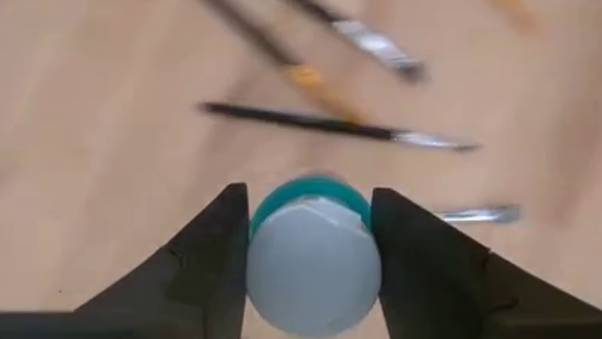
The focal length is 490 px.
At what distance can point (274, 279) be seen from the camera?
95mm

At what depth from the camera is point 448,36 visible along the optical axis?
0.26 m

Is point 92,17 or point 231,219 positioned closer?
point 231,219

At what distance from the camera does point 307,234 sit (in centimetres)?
9.4

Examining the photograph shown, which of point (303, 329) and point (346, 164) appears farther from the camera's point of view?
point (346, 164)

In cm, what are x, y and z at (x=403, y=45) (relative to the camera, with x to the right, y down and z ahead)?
(5.4, -6.6, 26.0)

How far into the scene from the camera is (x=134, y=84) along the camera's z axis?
254 millimetres

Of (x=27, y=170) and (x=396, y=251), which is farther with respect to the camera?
(x=27, y=170)

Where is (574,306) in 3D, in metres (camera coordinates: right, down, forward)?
(0.033, 0.017, 0.062)

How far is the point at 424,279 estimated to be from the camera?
7.6 cm

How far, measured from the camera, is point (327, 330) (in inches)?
3.85

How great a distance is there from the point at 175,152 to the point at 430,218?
0.18m

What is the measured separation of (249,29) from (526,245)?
0.18m

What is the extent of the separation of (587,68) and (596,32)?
0.069 ft

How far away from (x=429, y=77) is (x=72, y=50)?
0.632 ft

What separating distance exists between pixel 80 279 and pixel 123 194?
0.05 metres

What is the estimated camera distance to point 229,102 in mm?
254

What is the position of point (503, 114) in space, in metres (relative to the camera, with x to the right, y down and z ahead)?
(0.105, -0.029, 0.257)

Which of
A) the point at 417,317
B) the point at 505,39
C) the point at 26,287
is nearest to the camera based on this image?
the point at 417,317

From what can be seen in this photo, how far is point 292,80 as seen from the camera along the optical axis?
25.6 cm

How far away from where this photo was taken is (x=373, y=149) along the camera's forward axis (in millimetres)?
253

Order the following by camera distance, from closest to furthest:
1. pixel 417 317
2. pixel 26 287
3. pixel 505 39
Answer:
pixel 417 317, pixel 26 287, pixel 505 39

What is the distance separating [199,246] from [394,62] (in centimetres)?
20.6
